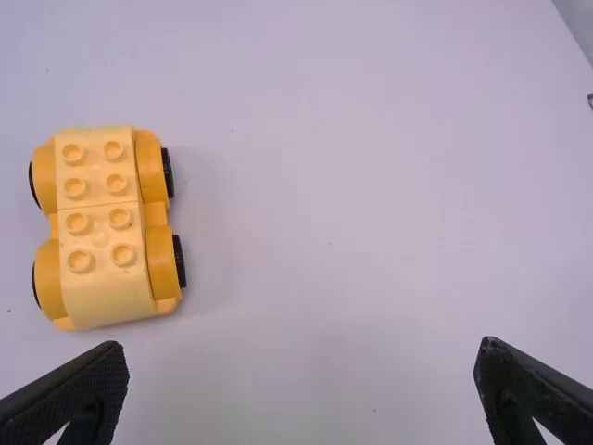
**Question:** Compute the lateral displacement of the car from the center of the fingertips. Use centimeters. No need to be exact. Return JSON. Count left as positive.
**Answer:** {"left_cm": 8}

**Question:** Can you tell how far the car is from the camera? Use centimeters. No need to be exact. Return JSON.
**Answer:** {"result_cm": 15}

